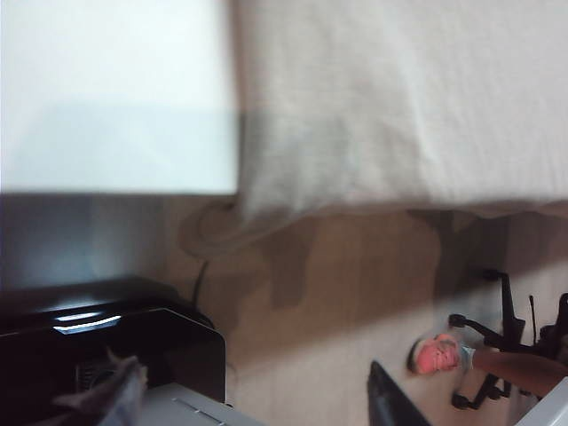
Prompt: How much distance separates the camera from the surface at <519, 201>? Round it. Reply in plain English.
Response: I'd say 27 cm.

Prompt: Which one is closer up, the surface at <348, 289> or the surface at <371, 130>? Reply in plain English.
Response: The surface at <371, 130> is the nearer one.

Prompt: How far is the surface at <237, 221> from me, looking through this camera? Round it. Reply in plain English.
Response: Close to 12 cm.

